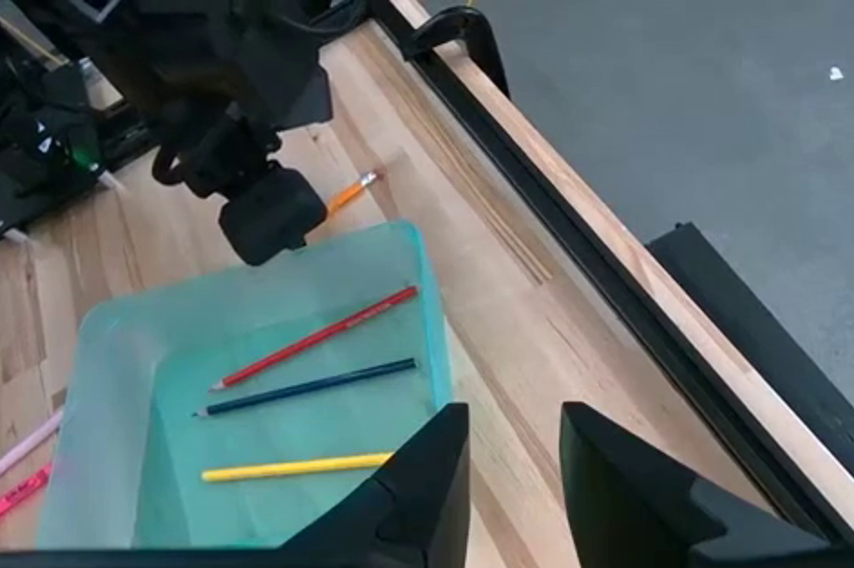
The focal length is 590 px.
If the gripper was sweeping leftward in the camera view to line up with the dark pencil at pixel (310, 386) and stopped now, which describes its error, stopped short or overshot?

Stopped short

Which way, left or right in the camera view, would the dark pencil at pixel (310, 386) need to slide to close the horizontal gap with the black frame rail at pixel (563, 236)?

Right

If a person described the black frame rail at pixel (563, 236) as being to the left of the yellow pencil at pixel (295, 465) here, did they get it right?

No

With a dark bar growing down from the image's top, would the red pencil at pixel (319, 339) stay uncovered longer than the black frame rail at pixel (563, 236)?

Yes

